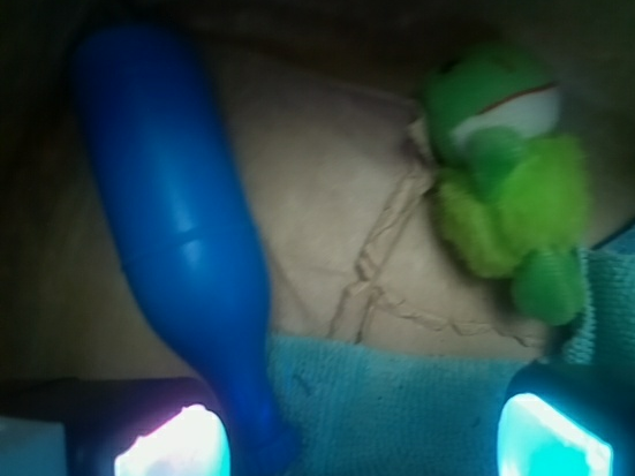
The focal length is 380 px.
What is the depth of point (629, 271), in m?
0.103
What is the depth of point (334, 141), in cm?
11.3
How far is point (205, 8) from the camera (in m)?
0.105
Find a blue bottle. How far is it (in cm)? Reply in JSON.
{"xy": [186, 234], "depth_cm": 8.3}
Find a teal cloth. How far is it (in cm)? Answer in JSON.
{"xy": [398, 463], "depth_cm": 9.7}
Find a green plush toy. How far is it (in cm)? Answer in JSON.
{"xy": [513, 198], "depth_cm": 9.1}
